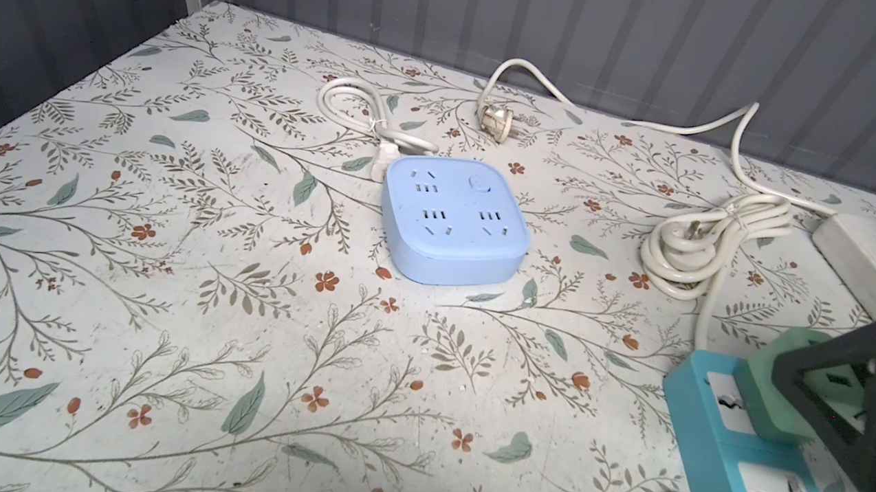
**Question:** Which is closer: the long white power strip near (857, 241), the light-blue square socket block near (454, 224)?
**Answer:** light-blue square socket block

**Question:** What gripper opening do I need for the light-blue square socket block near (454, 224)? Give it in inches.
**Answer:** 4.0

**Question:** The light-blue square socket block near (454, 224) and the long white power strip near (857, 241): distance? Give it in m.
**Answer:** 0.348

